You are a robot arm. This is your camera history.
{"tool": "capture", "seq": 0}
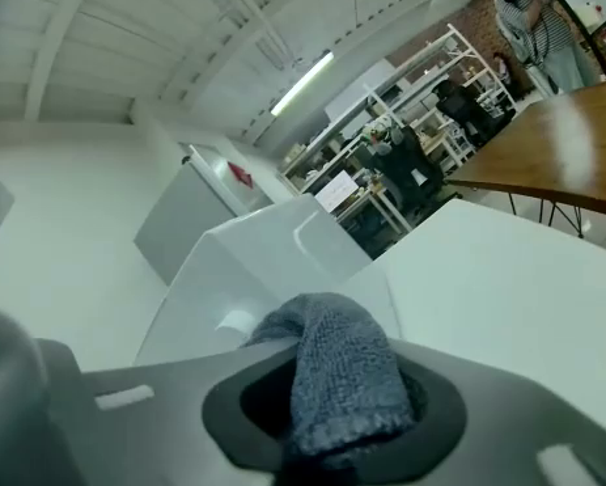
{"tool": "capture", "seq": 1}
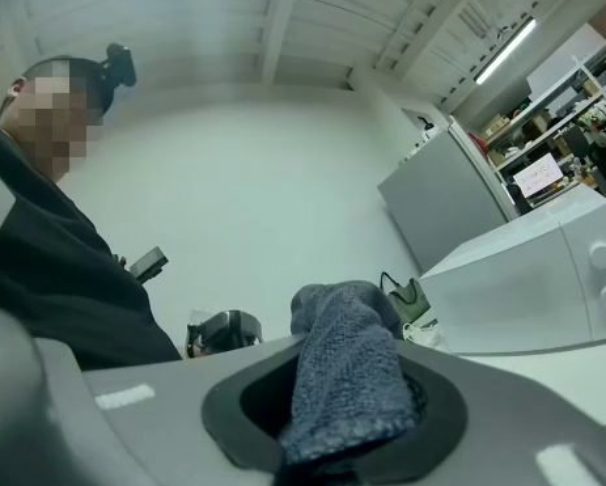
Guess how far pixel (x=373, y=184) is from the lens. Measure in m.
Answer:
Roughly 1.24 m.
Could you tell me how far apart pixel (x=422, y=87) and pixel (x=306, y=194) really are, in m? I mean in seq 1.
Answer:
approx 2.62 m
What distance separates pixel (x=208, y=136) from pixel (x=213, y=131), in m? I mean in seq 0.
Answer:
About 0.25 m.
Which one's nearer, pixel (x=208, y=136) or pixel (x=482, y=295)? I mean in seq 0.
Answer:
Pixel (x=482, y=295) is the nearer one.
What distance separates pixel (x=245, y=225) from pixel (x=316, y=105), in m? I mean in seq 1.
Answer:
About 1.19 m apart.
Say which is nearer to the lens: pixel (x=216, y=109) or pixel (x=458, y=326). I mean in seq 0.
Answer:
Looks like pixel (x=458, y=326).
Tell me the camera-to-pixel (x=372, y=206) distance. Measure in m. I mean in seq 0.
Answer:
2.50 m, roughly.
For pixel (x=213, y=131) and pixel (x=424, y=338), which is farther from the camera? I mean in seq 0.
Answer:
Looks like pixel (x=213, y=131).
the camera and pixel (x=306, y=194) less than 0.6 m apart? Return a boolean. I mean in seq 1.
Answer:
false
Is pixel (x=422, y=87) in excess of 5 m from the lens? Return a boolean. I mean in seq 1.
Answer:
false
